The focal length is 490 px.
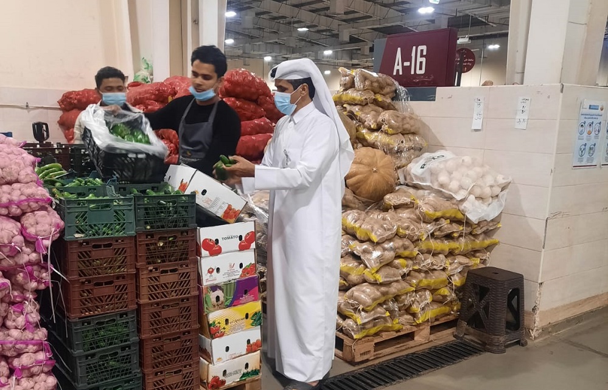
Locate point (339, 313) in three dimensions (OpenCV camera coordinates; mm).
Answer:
(234, 777, 3186)

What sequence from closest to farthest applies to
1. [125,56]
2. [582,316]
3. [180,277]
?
[180,277] < [582,316] < [125,56]

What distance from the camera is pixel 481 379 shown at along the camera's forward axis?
9.89 ft

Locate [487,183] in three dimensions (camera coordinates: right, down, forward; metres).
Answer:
(1.35, -0.09, 3.59)

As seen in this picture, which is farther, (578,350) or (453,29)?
(453,29)

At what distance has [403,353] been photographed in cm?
331

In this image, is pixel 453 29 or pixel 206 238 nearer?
pixel 206 238

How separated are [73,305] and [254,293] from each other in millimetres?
872

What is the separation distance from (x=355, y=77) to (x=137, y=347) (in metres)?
2.83

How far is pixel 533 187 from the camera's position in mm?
3557

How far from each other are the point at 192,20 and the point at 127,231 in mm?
4632

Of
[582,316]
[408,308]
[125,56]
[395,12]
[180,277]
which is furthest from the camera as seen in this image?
[395,12]

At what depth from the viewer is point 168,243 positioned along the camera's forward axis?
7.27ft

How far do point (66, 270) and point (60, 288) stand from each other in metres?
0.13

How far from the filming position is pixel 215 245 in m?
2.37

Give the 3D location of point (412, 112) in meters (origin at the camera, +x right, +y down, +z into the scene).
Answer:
(0.95, -0.72, 4.25)

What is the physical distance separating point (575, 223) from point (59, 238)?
3.57 meters

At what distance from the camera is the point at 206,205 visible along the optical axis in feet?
7.86

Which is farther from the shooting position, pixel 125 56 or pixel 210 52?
pixel 125 56

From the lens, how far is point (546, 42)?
148 inches

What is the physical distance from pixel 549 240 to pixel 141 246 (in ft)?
9.53

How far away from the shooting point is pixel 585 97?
3.61 meters

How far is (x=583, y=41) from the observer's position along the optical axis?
3830 mm
